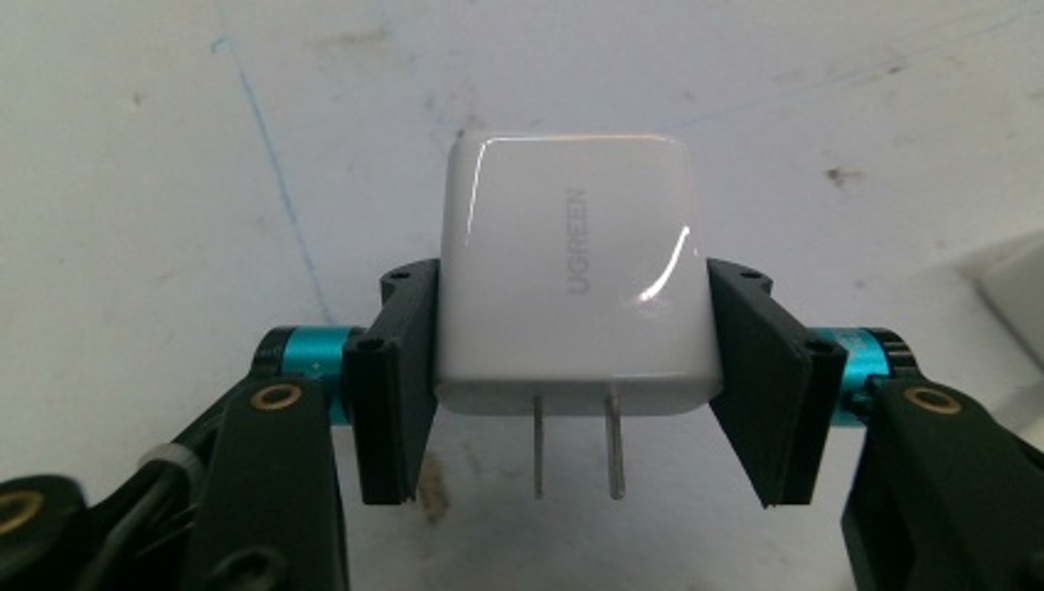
The width of the white charger is 4.8 cm.
The white charger is at a depth of 8.9 cm.
